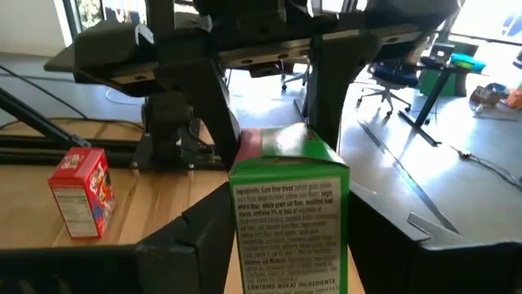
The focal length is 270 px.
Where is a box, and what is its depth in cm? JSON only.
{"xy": [80, 178], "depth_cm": 33.8}
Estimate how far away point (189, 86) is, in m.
0.13
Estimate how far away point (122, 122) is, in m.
0.66
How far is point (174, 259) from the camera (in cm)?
4.9
